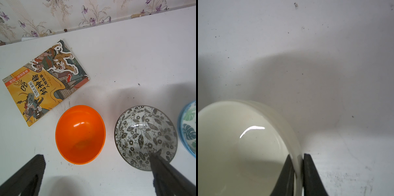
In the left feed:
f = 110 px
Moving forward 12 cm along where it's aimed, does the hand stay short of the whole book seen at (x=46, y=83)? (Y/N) Y.
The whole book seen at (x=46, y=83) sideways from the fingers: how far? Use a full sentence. The arm's lateral step to align the jaws with the whole book seen at (x=46, y=83) is 164 mm left.
